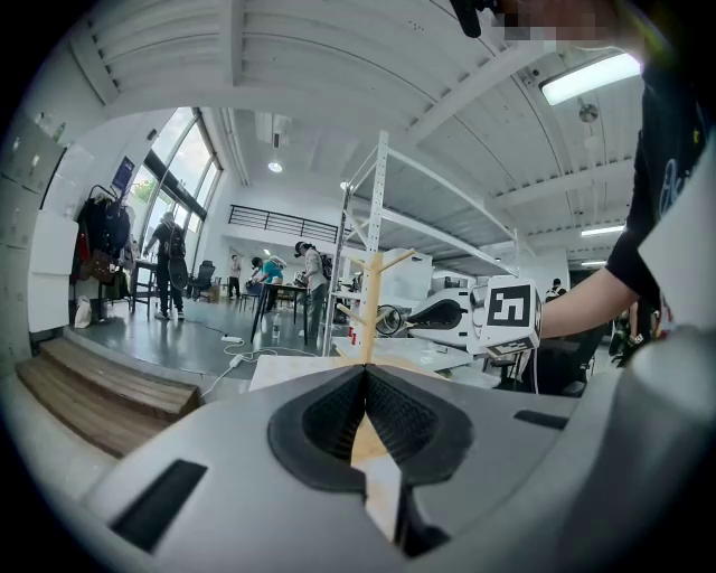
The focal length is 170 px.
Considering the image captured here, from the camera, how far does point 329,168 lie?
432.3cm

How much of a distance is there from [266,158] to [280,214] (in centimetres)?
192.8

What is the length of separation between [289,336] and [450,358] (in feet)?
6.641

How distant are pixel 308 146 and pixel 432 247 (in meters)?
4.670

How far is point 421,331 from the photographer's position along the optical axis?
10.13 inches

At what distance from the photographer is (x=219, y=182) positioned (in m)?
3.815

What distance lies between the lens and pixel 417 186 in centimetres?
108.4

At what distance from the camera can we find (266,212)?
5.267 meters

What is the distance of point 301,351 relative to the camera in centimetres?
173.4

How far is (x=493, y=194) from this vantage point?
2.185 metres

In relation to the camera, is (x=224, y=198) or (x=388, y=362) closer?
(x=388, y=362)

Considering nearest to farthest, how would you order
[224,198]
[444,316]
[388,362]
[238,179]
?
1. [444,316]
2. [388,362]
3. [224,198]
4. [238,179]

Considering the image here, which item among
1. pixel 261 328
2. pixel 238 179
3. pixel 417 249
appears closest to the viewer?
pixel 417 249

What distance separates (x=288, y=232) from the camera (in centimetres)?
561.1

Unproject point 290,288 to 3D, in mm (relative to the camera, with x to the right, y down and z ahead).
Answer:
(-909, 86, 2057)

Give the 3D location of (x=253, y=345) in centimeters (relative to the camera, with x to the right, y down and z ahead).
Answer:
(-120.8, 71.5, 163.2)

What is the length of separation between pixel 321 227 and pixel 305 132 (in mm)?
3240

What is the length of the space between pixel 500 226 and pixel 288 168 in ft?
19.425

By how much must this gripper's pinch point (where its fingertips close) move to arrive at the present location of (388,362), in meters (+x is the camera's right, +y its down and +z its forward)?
(0.101, 0.270, 0.524)

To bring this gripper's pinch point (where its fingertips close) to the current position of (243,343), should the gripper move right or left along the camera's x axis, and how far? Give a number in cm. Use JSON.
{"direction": "left", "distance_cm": 133.5}

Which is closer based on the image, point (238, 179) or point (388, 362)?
point (388, 362)

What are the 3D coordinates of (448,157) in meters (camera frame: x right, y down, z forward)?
(1.105, -1.592, 1.731)

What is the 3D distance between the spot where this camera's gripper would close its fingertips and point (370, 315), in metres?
0.167

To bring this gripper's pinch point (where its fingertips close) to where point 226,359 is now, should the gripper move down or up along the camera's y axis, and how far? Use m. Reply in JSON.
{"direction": "down", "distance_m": 0.634}

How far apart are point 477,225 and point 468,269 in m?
0.487

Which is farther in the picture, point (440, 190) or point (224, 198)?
point (224, 198)

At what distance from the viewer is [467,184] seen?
194.2 centimetres
